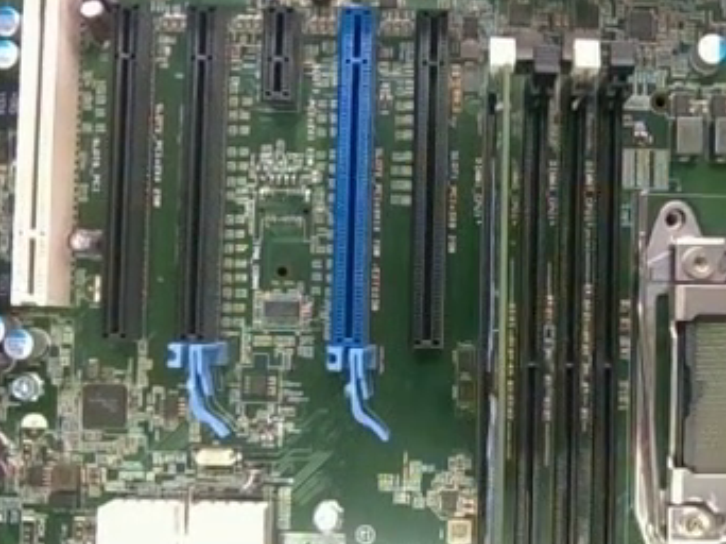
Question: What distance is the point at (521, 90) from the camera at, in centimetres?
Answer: The camera is 22.6 centimetres from the point at (521, 90).

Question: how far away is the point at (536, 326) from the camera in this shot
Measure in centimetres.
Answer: Close to 22.2 centimetres.

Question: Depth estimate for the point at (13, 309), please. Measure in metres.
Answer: Somewhere near 0.239 metres.

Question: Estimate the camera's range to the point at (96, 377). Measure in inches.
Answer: It's about 9.3 inches away.

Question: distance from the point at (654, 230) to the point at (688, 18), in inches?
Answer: My estimate is 2.4 inches.

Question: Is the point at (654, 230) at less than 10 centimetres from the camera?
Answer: No.

